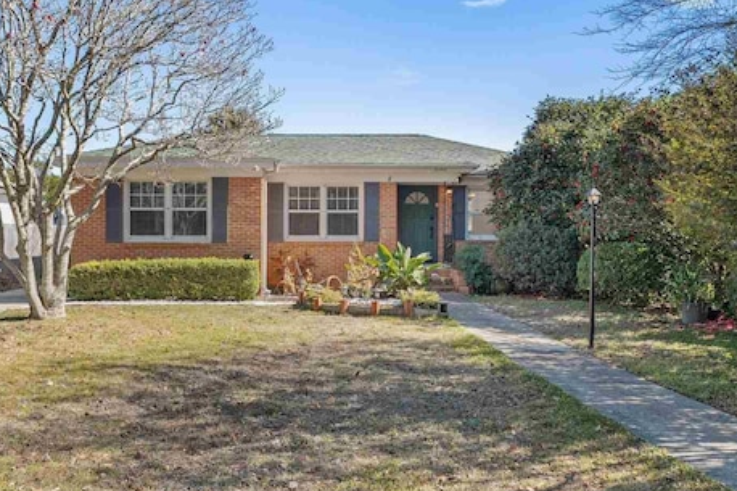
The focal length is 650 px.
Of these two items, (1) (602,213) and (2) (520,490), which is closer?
(2) (520,490)

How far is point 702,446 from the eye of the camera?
5405 millimetres

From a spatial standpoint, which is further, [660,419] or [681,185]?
[681,185]

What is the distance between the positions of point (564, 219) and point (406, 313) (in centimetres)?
572

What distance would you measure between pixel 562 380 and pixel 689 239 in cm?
652

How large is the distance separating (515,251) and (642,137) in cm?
410

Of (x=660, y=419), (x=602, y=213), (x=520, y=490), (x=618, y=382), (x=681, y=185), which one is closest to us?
(x=520, y=490)

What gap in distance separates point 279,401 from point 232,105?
261 inches

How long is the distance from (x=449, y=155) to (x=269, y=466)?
584 inches

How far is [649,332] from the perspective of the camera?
36.3 feet

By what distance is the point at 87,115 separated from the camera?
10.1 m

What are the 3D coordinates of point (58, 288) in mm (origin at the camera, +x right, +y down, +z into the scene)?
(-5055, 709, 10262)

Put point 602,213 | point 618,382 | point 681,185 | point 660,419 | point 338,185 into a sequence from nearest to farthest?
1. point 660,419
2. point 618,382
3. point 681,185
4. point 602,213
5. point 338,185

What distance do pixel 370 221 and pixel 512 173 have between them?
3.79 m

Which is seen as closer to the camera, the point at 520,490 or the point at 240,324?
the point at 520,490

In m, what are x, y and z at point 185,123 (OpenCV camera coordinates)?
(-3.17, -2.12, 10.92)

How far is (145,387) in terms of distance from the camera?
6690mm

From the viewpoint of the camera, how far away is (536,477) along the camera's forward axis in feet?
15.3

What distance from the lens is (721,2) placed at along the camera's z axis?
6.84 meters

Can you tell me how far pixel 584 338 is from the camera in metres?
10.3

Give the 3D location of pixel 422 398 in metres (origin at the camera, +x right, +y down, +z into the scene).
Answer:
(0.53, 1.53, 6.63)

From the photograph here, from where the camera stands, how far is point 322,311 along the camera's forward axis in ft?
40.5

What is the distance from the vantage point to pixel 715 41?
7.15 m
